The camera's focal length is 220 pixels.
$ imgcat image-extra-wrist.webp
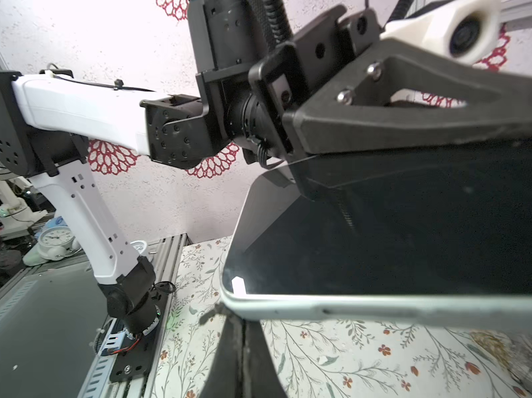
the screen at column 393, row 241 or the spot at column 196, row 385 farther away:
spot at column 196, row 385
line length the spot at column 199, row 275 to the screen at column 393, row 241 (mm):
565
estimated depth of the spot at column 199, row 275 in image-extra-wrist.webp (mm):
569
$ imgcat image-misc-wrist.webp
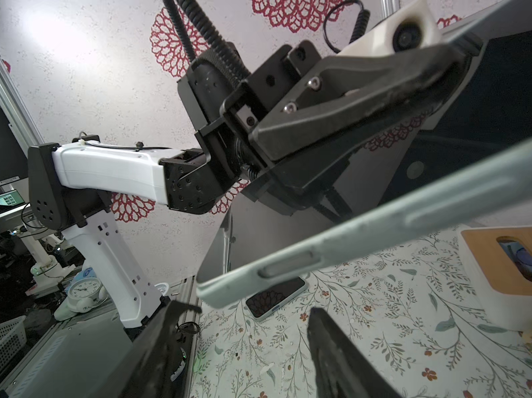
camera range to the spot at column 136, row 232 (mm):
687
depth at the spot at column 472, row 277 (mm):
456
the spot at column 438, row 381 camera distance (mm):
340
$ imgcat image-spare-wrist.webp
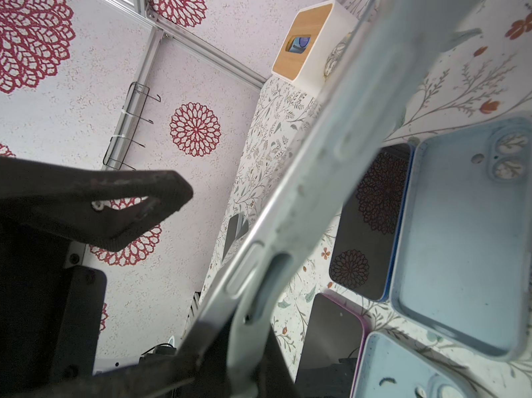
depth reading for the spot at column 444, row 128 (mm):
219
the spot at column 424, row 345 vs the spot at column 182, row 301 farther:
spot at column 182, row 301
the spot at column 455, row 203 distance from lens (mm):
194
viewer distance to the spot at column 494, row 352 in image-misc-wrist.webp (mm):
356
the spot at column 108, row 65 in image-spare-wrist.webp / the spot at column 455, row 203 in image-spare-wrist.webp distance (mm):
834
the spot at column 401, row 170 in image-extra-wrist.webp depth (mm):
96
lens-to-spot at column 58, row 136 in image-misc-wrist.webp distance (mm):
575
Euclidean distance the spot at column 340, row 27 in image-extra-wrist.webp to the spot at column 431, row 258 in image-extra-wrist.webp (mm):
114
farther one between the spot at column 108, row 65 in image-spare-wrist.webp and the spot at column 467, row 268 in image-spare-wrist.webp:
spot at column 108, row 65 in image-spare-wrist.webp
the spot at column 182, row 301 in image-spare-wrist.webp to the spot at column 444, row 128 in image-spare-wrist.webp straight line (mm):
789
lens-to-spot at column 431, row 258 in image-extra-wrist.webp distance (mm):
68
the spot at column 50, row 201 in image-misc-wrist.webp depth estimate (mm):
286
